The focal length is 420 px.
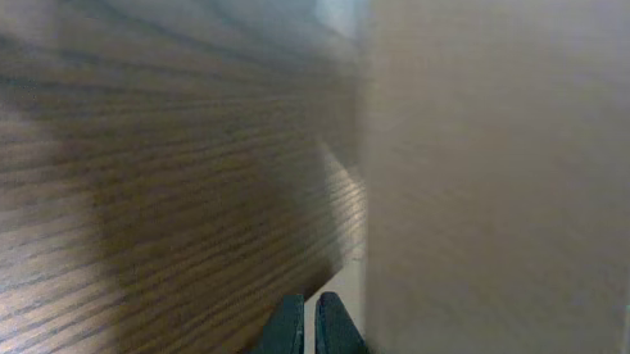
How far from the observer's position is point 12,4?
0.130m

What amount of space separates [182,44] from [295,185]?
0.367 feet

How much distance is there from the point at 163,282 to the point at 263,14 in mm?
166

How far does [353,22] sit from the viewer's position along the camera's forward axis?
37.1 cm

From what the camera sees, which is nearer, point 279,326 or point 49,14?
point 279,326

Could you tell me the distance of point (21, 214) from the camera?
12.7cm

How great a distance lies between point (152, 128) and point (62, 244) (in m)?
0.058

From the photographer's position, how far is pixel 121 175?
0.159m

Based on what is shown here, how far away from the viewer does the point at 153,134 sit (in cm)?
17.4

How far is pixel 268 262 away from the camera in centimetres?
23.4

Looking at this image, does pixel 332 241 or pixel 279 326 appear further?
pixel 332 241

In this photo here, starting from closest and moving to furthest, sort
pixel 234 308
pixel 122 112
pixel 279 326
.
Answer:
pixel 279 326 → pixel 122 112 → pixel 234 308

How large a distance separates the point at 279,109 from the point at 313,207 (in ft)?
0.232

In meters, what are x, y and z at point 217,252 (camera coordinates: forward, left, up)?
(0.201, 0.047, -0.036)

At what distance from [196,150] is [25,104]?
0.075 metres

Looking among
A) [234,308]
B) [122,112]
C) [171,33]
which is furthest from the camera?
[234,308]

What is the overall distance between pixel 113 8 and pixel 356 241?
239 millimetres

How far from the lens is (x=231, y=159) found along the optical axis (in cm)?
21.6

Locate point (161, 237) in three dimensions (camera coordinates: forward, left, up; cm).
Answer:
(17.3, 6.4, -2.5)

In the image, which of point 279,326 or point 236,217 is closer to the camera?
point 279,326

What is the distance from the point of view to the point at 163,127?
0.179m

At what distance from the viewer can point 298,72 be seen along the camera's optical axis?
280mm

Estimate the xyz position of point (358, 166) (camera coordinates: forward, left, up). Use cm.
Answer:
(35.4, -3.6, 0.9)
